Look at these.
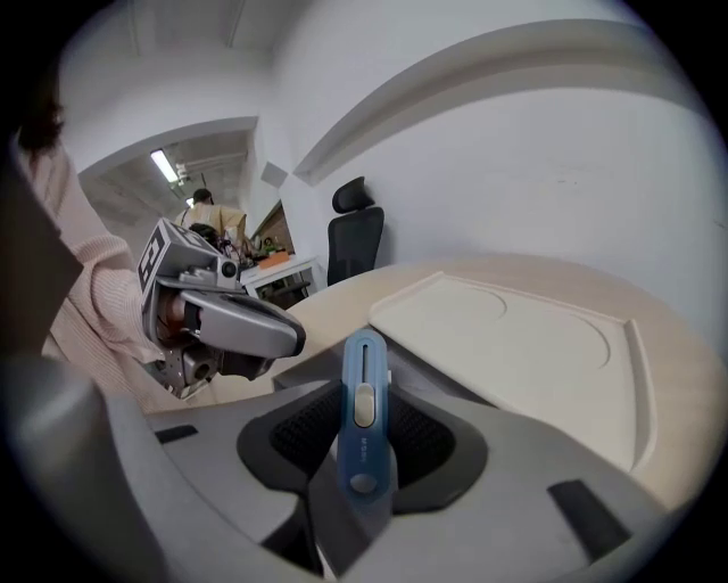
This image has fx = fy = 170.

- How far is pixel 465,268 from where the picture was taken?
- 20.3 in
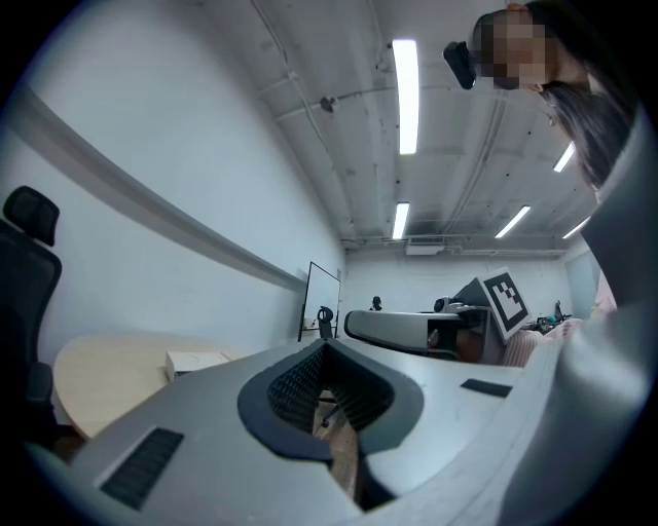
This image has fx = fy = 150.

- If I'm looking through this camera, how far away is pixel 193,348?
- 25.8 in
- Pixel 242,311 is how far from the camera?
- 49.9 in
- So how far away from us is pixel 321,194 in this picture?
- 107.2 in
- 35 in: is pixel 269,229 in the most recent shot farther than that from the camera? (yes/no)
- yes
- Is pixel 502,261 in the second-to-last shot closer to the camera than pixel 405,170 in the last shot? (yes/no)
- yes
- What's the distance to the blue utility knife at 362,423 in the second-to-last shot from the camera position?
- 3.4 in
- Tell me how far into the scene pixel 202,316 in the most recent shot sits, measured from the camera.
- 35.6 in
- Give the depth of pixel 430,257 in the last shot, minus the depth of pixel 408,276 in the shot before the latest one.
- 138.4 in
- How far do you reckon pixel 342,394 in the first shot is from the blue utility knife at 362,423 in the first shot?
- 0.8 in
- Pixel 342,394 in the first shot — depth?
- 3.8 in
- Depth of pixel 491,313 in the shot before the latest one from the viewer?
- 6.2 in
